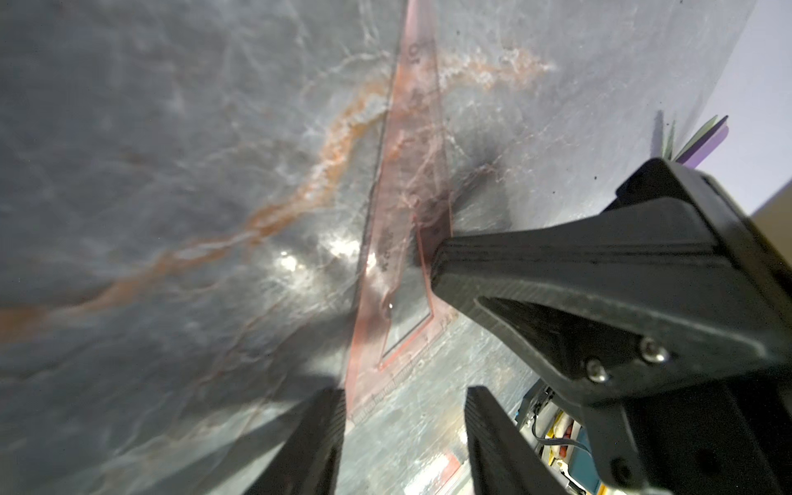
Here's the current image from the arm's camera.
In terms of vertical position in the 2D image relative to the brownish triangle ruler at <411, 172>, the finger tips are further down.
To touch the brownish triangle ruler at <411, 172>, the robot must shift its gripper 0.4 centimetres to the right, 6.9 centimetres up and 1.8 centimetres forward.
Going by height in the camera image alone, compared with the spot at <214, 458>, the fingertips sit higher.
